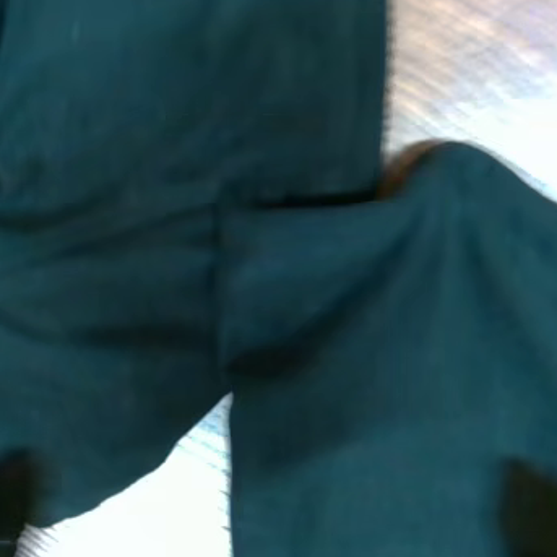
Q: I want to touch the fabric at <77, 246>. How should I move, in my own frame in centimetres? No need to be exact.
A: left: 7 cm, then up: 0 cm, then forward: 10 cm
